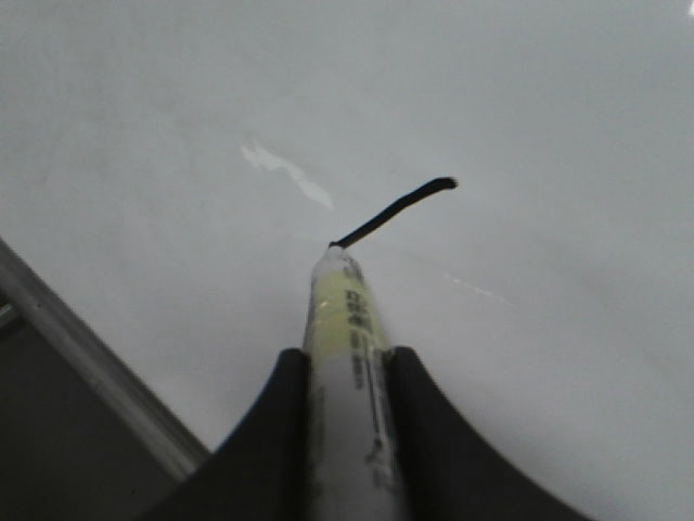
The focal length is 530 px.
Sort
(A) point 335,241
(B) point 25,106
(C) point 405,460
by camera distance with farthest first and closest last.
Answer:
(B) point 25,106 → (A) point 335,241 → (C) point 405,460

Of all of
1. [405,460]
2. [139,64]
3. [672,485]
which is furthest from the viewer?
[139,64]

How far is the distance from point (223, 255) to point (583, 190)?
124mm

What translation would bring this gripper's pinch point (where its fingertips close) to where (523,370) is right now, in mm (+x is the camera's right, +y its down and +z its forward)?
(49, 3, 36)

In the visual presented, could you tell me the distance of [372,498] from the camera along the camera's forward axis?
0.07m

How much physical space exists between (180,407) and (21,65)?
0.576ft

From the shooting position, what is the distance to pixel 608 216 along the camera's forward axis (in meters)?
0.15

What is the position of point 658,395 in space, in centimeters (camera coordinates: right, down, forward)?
(8.0, 3.8, 13.9)

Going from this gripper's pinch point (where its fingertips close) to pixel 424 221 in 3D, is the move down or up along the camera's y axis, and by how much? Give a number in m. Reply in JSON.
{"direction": "up", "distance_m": 0.040}

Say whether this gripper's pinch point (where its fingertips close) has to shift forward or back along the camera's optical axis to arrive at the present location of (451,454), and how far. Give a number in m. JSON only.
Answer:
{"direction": "back", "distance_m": 0.042}

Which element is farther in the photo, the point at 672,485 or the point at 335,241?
the point at 335,241

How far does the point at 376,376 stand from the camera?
98mm

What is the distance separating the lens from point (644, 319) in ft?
0.46

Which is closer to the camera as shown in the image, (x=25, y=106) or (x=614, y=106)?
(x=614, y=106)

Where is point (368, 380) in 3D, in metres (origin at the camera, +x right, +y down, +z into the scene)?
(0.003, 0.023, 0.093)

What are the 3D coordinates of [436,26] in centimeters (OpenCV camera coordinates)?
(2.7, -7.1, 17.1)

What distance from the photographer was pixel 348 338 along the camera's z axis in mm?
105

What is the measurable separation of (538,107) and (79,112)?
18.8 centimetres

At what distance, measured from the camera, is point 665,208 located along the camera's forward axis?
144mm

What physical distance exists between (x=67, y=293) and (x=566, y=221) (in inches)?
7.92

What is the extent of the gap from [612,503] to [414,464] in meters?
0.10

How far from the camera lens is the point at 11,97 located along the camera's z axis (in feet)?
0.82

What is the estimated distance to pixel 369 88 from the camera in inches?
7.01

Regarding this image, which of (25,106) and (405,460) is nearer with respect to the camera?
(405,460)

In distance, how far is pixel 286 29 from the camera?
0.630 ft

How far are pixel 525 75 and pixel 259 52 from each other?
0.10 m

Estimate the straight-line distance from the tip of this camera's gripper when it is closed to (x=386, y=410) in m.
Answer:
0.03
